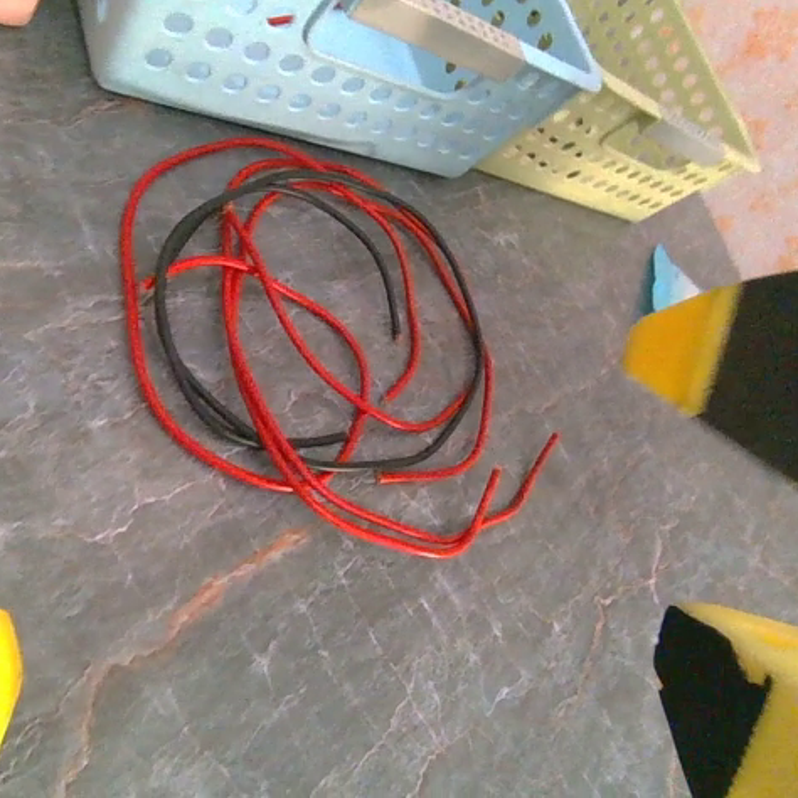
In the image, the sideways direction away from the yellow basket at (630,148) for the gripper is left.
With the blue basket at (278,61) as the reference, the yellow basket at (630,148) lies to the right in the picture.
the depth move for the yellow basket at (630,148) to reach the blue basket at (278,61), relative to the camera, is closer
